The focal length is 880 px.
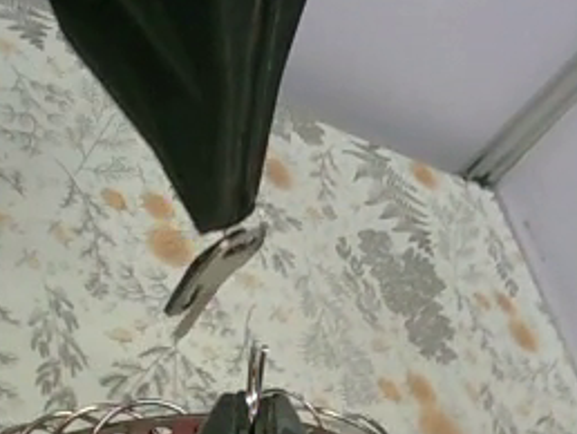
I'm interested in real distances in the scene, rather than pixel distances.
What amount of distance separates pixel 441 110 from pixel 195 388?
1.889 ft

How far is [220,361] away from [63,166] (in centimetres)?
18.8

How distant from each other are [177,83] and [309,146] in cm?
64.3

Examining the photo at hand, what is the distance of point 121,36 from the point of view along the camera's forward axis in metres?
0.248

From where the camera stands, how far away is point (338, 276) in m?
0.763

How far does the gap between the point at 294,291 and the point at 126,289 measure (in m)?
0.159

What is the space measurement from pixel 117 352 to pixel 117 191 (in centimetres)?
15.3

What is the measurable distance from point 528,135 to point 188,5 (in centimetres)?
89.8

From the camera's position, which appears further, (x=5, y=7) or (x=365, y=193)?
(x=365, y=193)

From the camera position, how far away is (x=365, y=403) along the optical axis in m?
0.671

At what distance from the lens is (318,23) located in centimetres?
92.5

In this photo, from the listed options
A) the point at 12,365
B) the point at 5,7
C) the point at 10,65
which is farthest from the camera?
the point at 5,7

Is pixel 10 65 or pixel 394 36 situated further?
pixel 394 36

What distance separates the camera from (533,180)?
106.4 cm

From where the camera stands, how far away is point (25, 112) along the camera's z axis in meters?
0.670

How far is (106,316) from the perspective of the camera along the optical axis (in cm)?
57.7

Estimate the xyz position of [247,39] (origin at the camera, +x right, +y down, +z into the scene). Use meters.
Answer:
(-0.011, -0.045, 0.229)

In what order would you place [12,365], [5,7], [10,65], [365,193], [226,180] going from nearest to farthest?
[226,180]
[12,365]
[10,65]
[5,7]
[365,193]

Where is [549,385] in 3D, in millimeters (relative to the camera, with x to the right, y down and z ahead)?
(253, 164, 846)

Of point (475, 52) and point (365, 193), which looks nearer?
point (365, 193)

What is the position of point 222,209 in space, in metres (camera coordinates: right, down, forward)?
(-0.019, -0.002, 0.246)

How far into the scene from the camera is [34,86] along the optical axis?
2.291ft

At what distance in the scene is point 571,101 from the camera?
103.8cm
